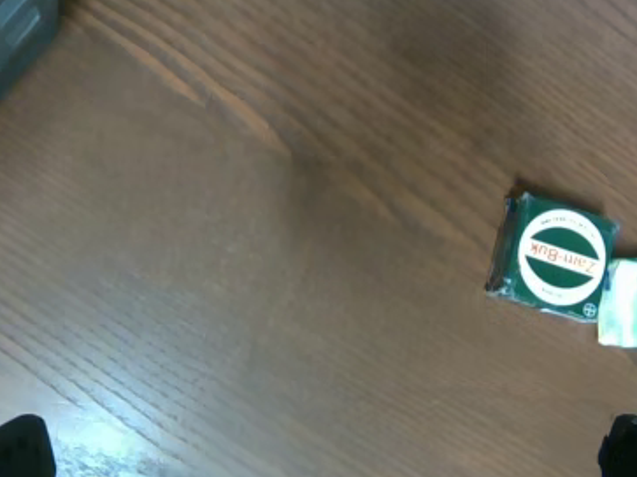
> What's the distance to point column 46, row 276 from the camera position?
12.3 in.
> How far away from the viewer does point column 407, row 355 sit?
13.3 in.
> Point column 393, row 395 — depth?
13.2 in.
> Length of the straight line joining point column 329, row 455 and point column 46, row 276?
7.4 in.
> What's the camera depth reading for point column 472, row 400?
13.4 in.
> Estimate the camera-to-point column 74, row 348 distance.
12.2 in.
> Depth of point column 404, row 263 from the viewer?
13.5 in.
